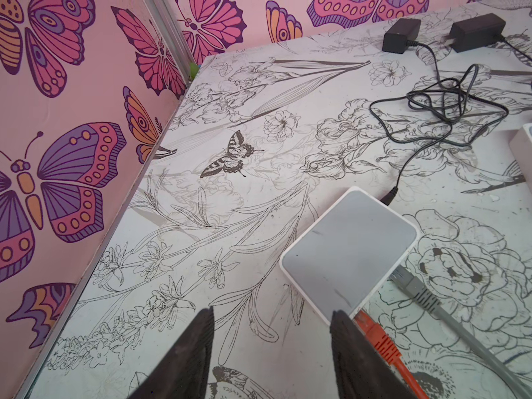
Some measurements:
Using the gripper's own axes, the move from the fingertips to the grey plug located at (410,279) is 11 centimetres right, 4 centimetres down and 6 centimetres forward.
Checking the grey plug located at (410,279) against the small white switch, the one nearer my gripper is the small white switch.
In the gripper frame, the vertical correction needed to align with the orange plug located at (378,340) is 7 centimetres down.
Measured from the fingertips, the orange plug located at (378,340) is 11 centimetres away.
